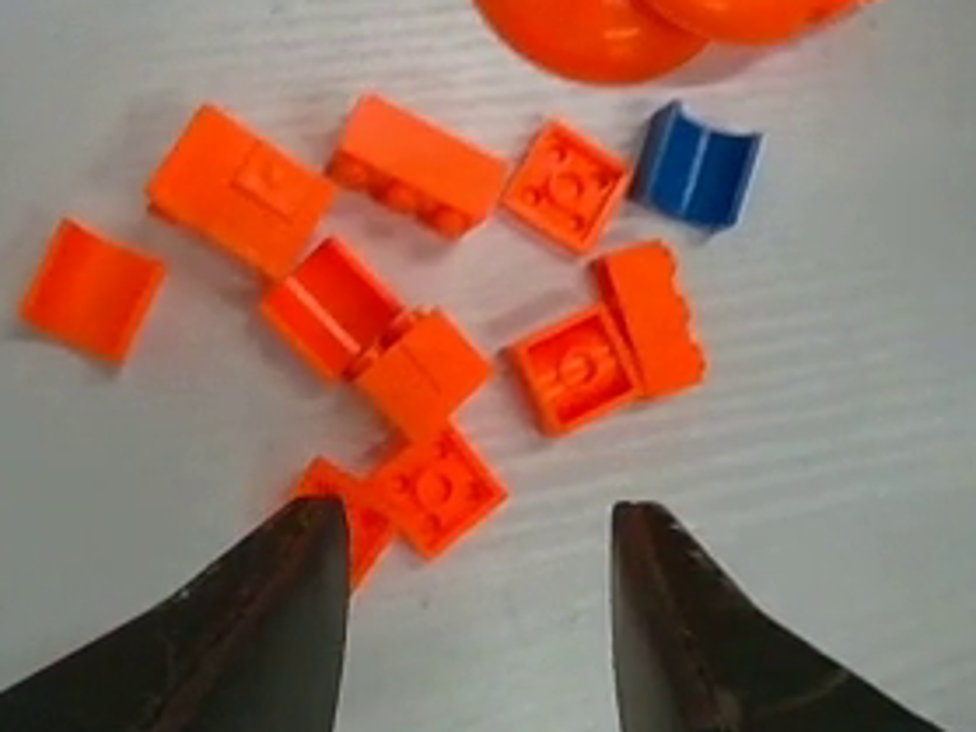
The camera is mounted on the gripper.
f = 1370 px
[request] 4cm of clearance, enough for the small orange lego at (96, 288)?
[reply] yes
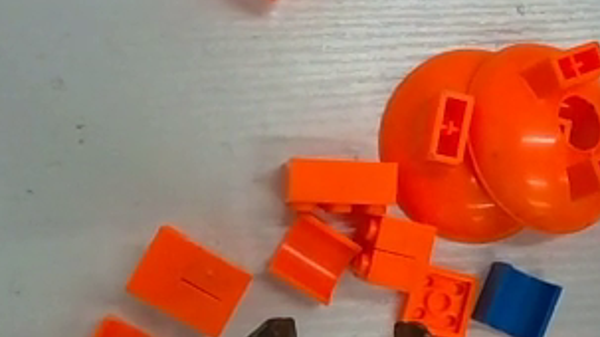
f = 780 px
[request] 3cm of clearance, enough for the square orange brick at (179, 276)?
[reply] yes
